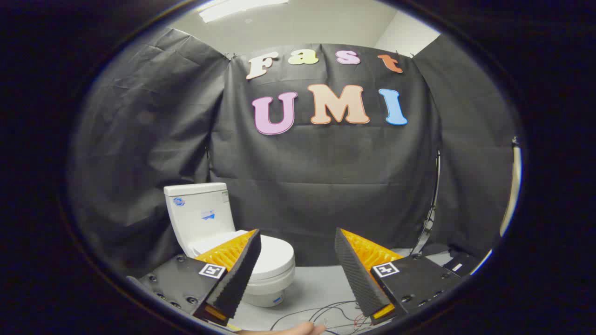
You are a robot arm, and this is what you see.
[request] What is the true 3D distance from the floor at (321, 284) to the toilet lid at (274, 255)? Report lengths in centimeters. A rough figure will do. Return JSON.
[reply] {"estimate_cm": 46}
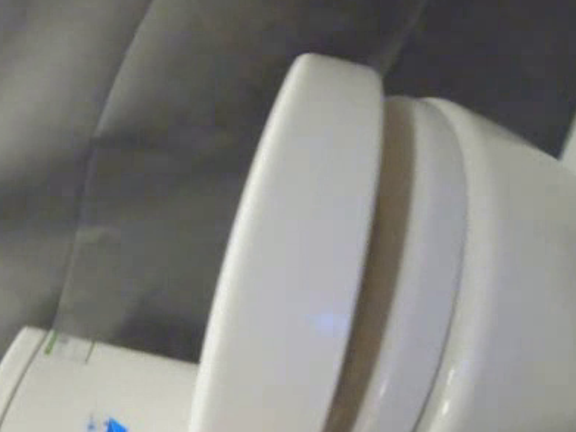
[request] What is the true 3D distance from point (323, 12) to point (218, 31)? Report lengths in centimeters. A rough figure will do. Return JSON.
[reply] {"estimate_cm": 14}
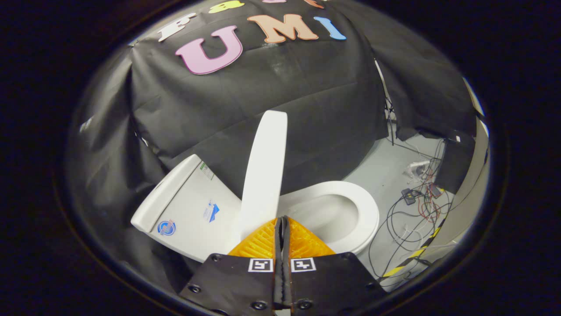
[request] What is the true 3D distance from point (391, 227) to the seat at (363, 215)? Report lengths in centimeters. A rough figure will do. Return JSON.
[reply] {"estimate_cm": 50}
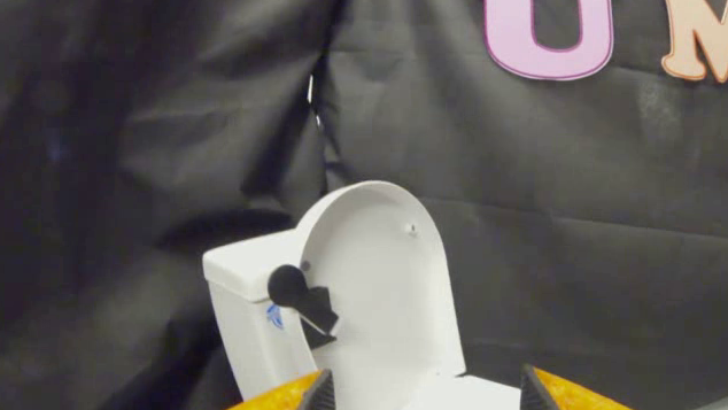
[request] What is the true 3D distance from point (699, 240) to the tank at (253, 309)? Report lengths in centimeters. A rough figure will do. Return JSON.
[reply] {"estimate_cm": 83}
